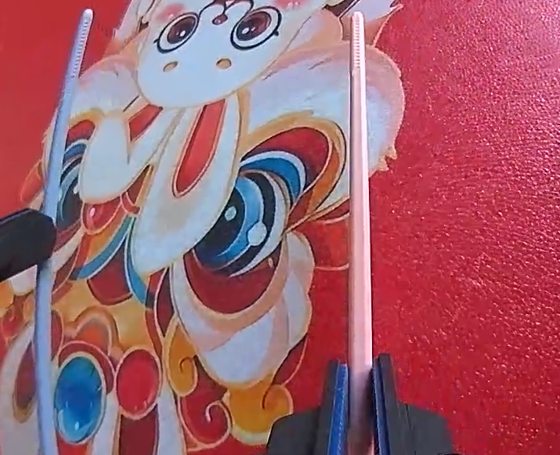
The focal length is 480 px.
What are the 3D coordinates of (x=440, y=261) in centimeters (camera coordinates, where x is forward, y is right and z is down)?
(14.9, 5.1, 1.1)

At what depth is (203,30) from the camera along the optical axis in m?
0.245

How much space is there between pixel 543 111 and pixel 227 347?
14.3 centimetres

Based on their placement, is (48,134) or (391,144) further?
(48,134)

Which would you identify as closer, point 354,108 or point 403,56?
point 354,108

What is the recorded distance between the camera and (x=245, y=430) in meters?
0.156

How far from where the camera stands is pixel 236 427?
157 millimetres

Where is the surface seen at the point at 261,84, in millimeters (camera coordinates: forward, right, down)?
(210, -9, -63)

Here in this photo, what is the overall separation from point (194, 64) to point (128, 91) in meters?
0.043

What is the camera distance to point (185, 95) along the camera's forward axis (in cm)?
22.9

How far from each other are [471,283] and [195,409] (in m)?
0.106

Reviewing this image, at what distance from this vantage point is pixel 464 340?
137mm

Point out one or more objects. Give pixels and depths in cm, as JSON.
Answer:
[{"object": "pink chopstick", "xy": [359, 250], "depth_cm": 13.4}]

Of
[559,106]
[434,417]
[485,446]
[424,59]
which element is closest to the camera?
[434,417]

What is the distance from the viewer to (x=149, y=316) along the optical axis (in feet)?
0.621

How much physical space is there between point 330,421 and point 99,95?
23.9 centimetres

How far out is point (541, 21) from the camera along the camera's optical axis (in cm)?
16.6

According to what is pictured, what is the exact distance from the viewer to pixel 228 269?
182mm
